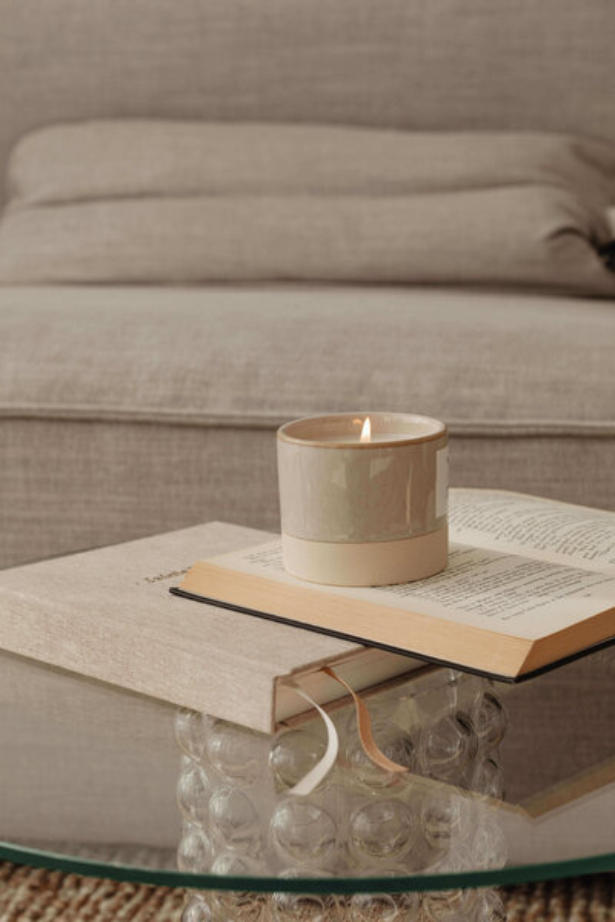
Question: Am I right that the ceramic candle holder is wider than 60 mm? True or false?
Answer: true

